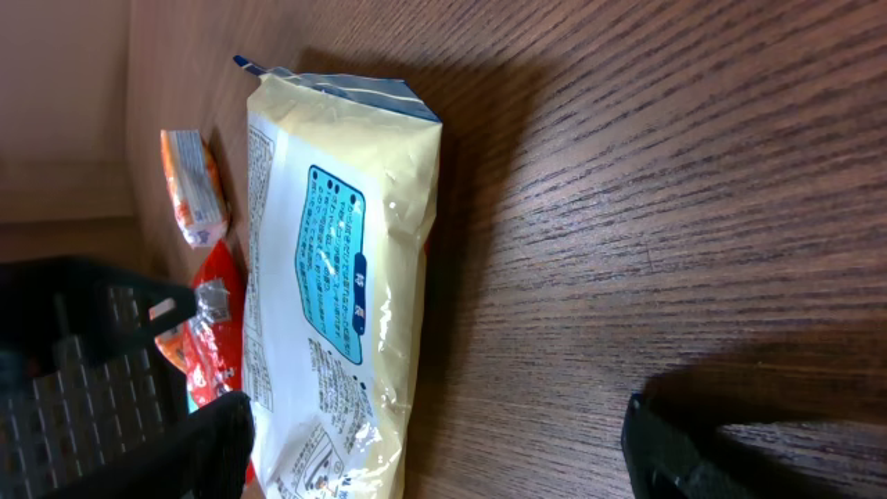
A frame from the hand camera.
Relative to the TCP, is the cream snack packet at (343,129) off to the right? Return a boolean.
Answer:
false
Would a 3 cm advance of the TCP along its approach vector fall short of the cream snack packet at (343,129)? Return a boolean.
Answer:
true
